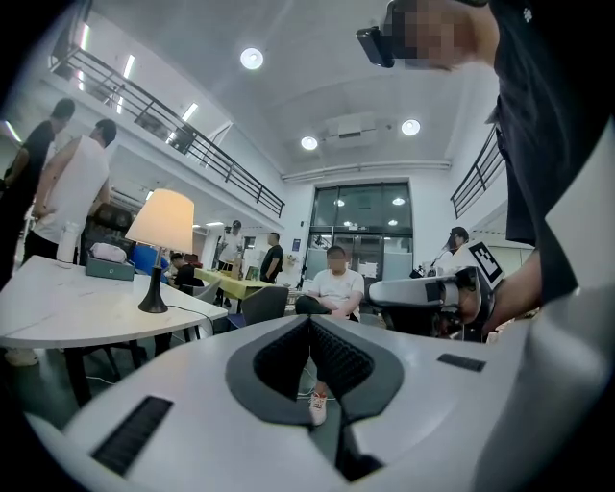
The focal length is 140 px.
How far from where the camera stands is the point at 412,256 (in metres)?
3.71

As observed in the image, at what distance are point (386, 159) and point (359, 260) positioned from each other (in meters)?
3.56

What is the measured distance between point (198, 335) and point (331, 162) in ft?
19.12

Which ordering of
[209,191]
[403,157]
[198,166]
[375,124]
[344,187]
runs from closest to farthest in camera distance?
[198,166] < [209,191] < [375,124] < [403,157] < [344,187]

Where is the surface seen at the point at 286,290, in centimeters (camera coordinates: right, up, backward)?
(-18.1, -38.3, -120.9)

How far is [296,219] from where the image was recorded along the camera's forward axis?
5286mm

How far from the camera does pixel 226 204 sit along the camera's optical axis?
3.37 meters

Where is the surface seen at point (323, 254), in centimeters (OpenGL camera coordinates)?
(52.1, -27.5, -490.7)

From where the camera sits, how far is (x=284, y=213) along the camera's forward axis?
5546 mm

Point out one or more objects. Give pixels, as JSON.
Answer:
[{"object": "white table", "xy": [58, 309]}, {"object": "lamp", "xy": [159, 219]}]

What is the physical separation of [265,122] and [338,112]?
2345 millimetres

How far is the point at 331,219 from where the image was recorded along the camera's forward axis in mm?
5088

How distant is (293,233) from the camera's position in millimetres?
5193

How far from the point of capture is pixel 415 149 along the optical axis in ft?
11.68

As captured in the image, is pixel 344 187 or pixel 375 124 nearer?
pixel 375 124

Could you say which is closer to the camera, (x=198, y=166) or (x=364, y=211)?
(x=198, y=166)

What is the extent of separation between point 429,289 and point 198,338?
1760mm

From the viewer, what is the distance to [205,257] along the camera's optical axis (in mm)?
5945
